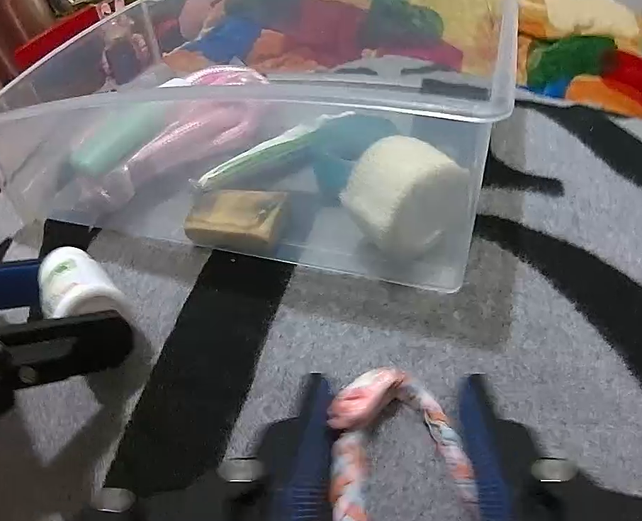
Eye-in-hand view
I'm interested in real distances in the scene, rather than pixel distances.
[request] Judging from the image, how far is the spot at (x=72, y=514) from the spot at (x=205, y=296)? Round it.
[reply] about 9 cm
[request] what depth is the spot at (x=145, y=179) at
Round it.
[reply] about 15 cm
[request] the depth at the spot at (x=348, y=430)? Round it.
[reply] about 11 cm
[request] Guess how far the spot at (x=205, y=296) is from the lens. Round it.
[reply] about 16 cm
